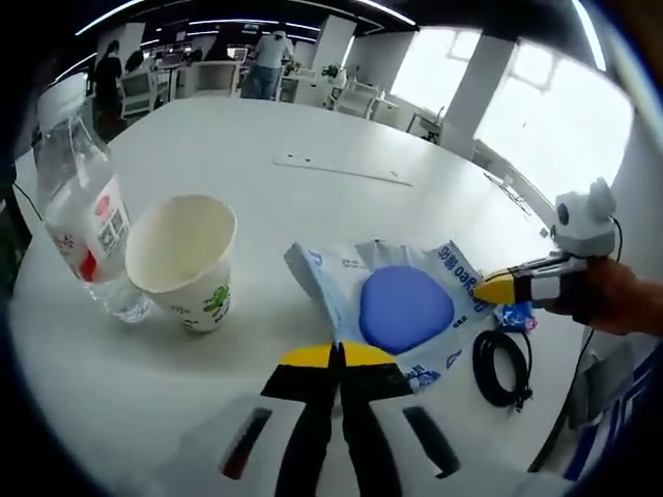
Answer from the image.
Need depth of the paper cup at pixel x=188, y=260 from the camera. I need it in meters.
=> Approximately 0.130 m.
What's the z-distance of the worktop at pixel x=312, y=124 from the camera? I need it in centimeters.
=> Approximately 55.9 cm.
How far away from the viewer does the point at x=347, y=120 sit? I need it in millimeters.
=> Approximately 729 mm.
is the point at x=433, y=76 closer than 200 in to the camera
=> Yes.
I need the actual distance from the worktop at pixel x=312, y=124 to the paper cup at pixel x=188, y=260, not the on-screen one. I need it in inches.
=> Approximately 22.1 in.
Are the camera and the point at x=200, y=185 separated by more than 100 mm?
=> Yes.
